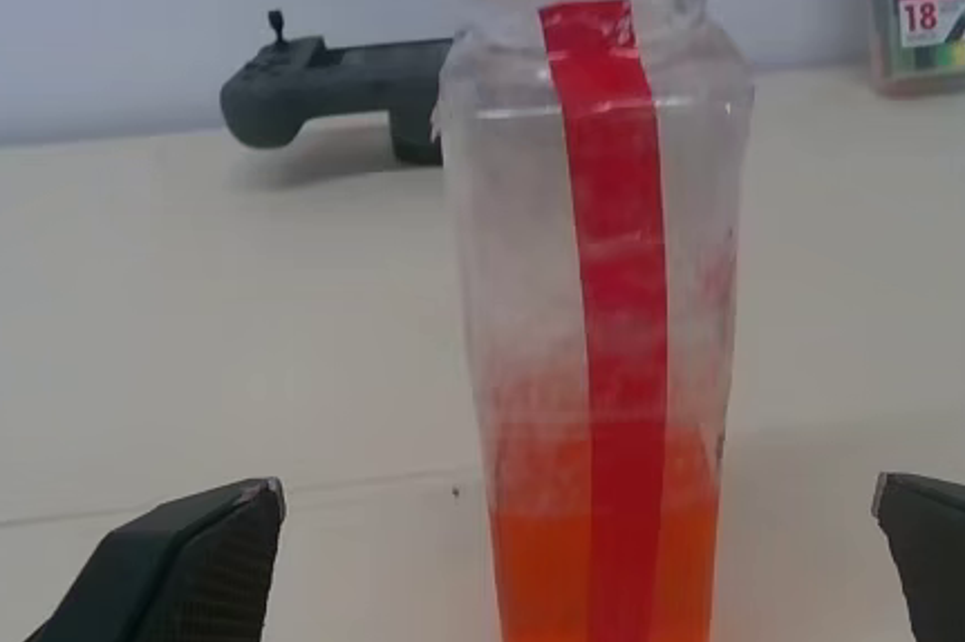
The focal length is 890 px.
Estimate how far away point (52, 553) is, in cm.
24.6
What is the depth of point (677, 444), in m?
0.152
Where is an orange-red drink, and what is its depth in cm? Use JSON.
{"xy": [554, 602], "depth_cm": 16.7}
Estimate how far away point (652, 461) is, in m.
0.153
